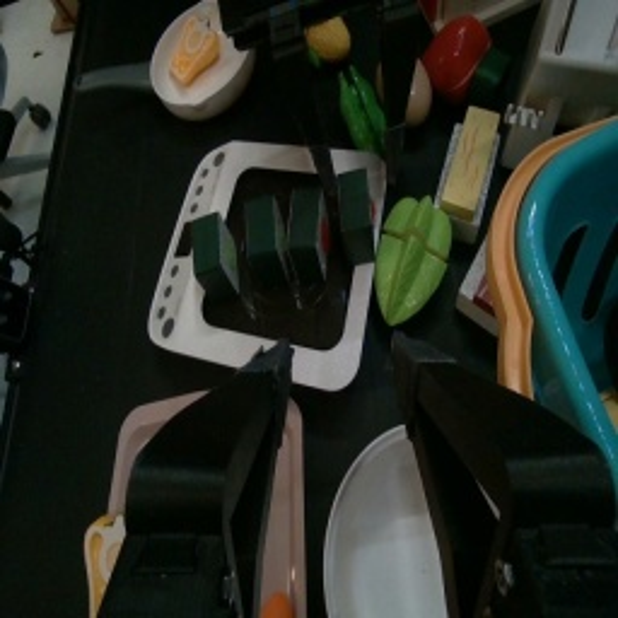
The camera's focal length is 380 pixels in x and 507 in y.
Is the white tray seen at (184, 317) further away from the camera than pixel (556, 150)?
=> yes
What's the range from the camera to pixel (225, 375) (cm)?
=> around 28.9 centimetres
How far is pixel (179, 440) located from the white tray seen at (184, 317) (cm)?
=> around 20.9 centimetres
